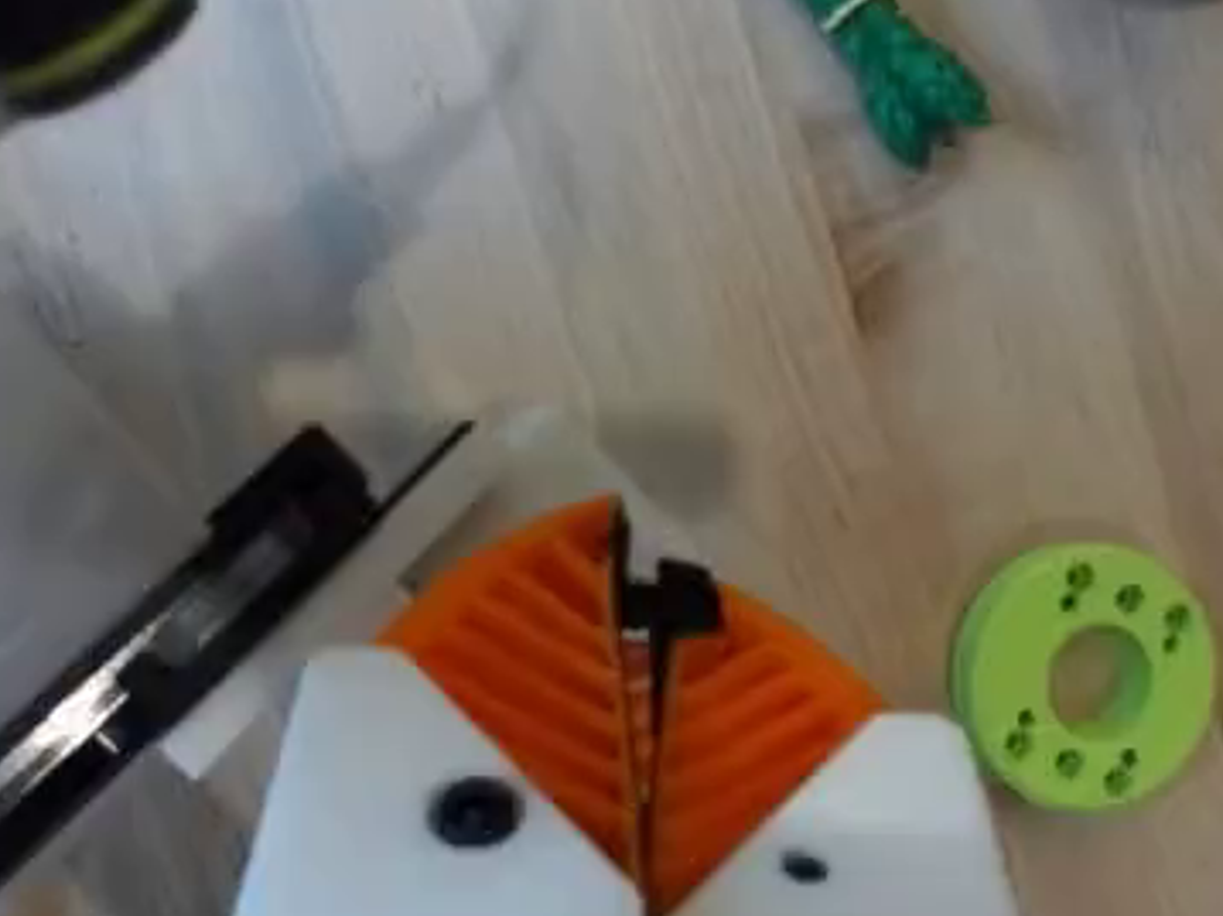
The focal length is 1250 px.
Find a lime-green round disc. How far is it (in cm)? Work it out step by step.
Location: (1091, 767)
Edge pixels: (951, 676), (1214, 676)
Apparent size = 1214 - 951 = 263 px
Physical size ~ 9.1 cm
Distance from the camera = focal length * physical size / apparent size = 1250 * 9.1 / 263 = 43.3 cm
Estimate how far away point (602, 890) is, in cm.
13.0
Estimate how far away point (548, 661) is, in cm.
16.7
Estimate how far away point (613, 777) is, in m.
0.152
